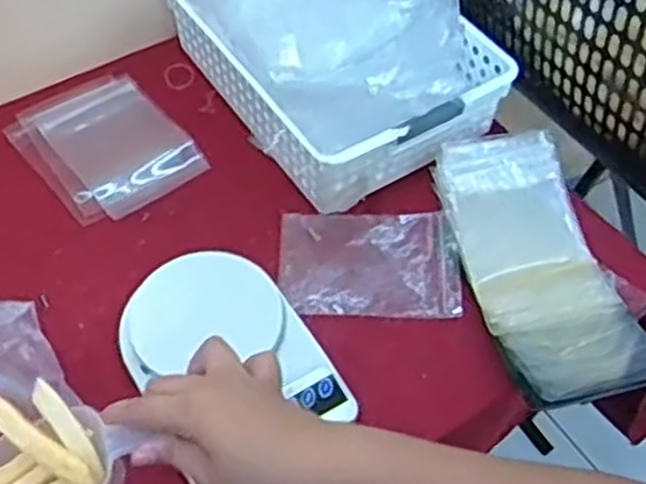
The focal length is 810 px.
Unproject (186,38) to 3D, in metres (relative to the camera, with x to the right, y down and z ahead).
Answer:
(-0.135, -0.201, 0.809)

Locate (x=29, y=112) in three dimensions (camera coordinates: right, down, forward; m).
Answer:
(-0.283, -0.125, 0.789)

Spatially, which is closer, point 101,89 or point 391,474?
point 391,474

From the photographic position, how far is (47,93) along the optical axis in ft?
2.668

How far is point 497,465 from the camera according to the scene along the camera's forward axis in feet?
1.531

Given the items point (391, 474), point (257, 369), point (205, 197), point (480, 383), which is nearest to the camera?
point (391, 474)

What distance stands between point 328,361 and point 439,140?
0.236m

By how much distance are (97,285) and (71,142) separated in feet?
0.524

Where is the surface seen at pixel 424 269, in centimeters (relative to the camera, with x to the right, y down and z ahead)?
(8.5, 2.3, 68.3)

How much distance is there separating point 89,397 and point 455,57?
17.83 inches

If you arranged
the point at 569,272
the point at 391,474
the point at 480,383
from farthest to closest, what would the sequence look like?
the point at 569,272 → the point at 480,383 → the point at 391,474

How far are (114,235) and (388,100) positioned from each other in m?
0.262

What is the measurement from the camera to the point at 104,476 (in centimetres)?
47.3

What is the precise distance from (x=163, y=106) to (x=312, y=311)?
10.83 inches

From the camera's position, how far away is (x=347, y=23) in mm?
711

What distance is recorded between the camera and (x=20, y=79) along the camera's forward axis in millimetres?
804

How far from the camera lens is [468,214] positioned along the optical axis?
688mm

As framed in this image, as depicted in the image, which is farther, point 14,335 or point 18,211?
point 18,211

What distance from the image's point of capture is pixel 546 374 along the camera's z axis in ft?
1.969

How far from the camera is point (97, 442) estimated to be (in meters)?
0.494

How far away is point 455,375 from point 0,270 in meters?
0.385

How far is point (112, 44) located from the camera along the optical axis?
82.2 centimetres
